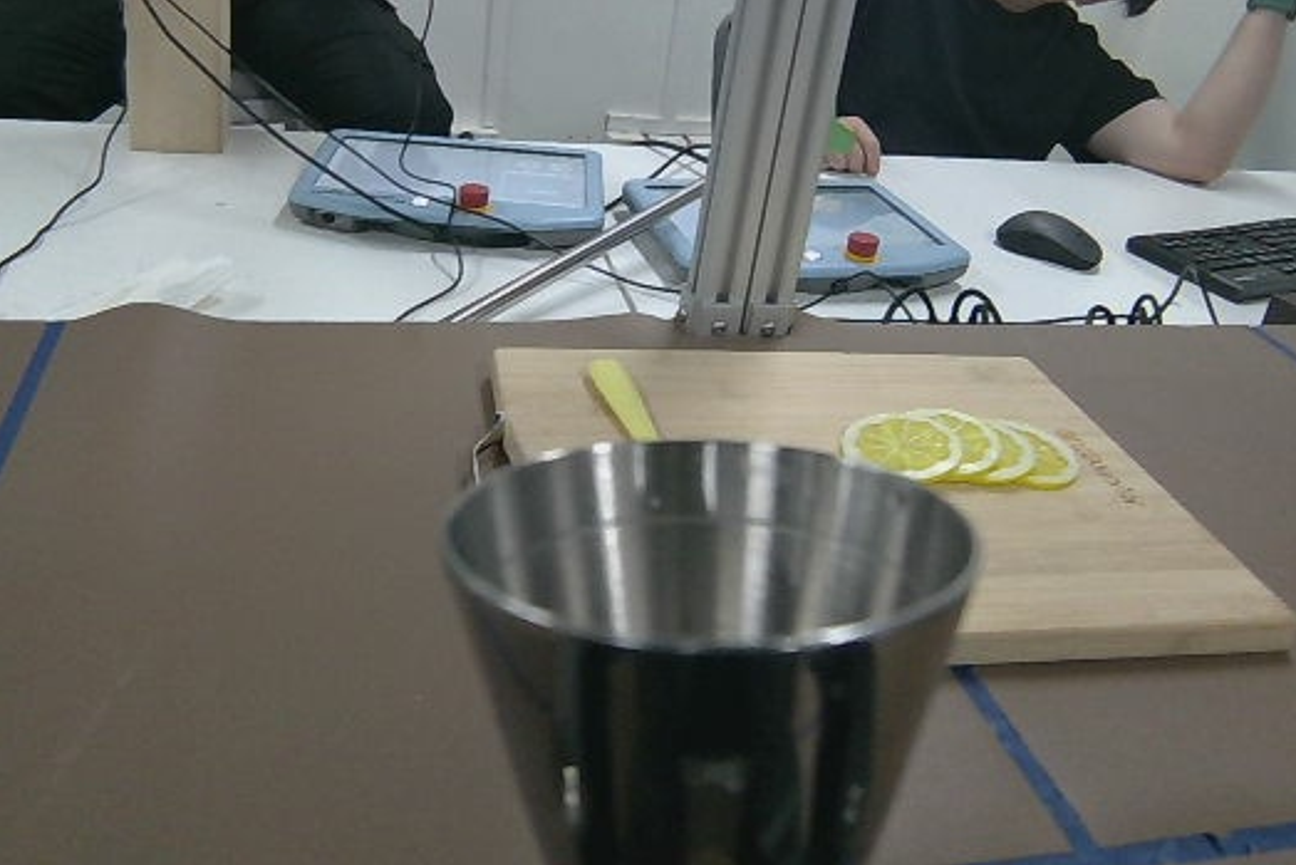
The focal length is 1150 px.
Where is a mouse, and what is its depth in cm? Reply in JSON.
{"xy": [1034, 234], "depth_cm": 119.9}
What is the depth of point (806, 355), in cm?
66.9
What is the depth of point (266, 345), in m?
0.645
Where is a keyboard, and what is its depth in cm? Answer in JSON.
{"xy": [1245, 261], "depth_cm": 121.2}
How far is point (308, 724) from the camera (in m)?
0.405
